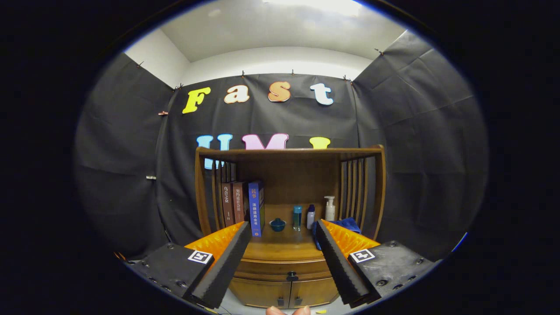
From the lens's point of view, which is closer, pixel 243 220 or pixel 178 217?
pixel 243 220

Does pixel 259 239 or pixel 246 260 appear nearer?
pixel 246 260

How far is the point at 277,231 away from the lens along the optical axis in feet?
1.891

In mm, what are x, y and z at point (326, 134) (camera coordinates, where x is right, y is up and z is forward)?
(353, 264, 1099)

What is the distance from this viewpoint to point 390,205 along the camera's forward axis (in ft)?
2.477

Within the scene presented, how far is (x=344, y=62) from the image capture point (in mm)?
1296

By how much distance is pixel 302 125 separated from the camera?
3.613 feet

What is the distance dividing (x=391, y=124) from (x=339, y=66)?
117.6cm

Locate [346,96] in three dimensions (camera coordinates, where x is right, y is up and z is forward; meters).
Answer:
(0.620, 0.746, 1.161)

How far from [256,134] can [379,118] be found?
3.309 feet

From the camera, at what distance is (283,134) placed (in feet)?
3.553

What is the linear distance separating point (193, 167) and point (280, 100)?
96.5cm

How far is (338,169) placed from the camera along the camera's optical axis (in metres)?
0.700

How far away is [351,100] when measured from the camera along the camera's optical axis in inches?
45.38

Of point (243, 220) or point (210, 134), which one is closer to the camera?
point (243, 220)

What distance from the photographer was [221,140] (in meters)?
1.042

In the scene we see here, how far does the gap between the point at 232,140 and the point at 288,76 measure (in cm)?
92.3

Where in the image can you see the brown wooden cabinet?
[284, 288]

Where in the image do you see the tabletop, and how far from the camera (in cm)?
[284, 247], 43.2 cm
